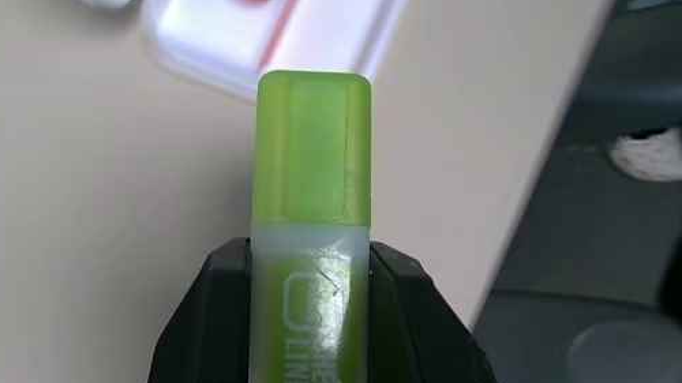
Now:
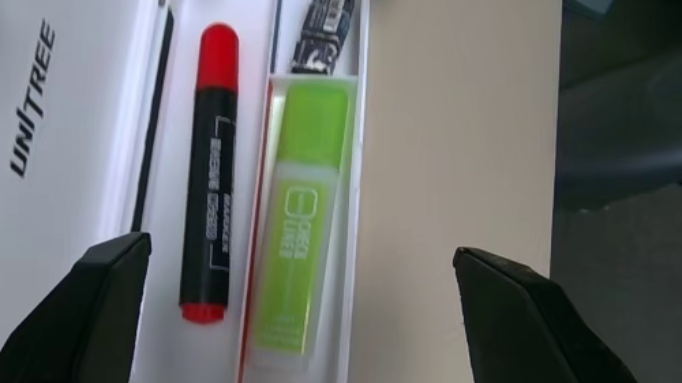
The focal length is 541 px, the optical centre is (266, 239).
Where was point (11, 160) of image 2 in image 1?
out of view
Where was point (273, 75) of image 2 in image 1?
out of view
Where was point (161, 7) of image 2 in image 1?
out of view
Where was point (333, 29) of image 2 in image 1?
out of view
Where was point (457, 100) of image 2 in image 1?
out of view
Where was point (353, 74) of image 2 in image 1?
out of view
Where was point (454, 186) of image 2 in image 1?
out of view
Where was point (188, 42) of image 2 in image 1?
out of view
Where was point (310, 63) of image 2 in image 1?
out of view
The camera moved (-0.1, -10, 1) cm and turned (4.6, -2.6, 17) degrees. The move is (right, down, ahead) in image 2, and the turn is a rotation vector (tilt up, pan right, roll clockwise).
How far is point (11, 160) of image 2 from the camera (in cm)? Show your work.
Match in image 1: out of view, so can't triangulate
Depth by eye: about 16.8 cm
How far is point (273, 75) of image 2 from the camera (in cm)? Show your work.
Match in image 1: out of view, so can't triangulate
Depth by eye: about 22.1 cm
